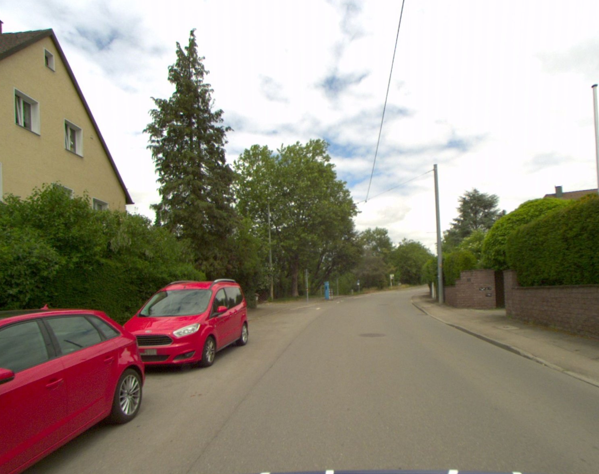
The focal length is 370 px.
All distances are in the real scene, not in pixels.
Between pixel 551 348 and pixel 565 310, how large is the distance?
1.33 m

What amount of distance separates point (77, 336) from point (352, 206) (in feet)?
101

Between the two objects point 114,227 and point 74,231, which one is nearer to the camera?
point 74,231

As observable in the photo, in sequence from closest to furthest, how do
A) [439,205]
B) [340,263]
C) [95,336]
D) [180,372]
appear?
[95,336], [180,372], [439,205], [340,263]

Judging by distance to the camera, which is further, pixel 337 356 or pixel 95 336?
pixel 337 356

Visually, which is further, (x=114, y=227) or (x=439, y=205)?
(x=439, y=205)

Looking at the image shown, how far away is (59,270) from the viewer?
26.5 feet

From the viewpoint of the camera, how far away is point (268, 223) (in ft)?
126

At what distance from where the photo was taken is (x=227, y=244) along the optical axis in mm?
18664

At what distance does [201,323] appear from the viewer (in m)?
7.23

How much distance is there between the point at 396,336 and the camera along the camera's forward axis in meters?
11.2

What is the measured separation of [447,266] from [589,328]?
541 inches

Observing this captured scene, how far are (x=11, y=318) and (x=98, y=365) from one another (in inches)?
170

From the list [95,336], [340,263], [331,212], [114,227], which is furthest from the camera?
[340,263]

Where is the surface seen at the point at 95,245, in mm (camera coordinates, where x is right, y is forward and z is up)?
(-4656, 8947, -246)

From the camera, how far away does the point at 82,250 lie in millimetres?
8798

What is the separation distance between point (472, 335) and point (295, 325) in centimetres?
711

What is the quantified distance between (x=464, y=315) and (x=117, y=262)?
14729mm

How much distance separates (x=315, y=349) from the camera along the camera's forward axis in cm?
929

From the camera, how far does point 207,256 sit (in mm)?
17333

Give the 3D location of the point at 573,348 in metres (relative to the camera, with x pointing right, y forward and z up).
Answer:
(6.32, 7.62, -2.52)

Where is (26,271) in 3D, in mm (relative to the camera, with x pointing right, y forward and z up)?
(-5105, 7348, -702)

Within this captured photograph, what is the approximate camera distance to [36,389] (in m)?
3.12
